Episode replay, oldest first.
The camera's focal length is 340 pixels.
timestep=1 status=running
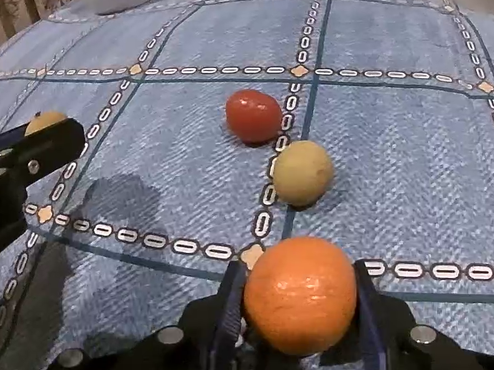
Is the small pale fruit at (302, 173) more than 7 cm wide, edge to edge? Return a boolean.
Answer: False
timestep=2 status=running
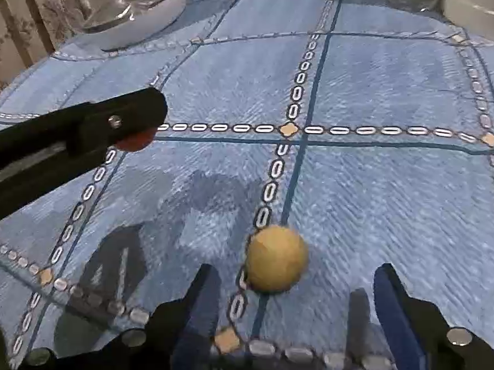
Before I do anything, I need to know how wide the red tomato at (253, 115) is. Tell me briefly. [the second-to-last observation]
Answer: Just about 3 cm.
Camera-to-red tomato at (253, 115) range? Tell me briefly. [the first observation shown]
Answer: I'd say 16 cm.
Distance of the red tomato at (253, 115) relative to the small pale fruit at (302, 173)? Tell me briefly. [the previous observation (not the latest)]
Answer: Roughly 5 cm.
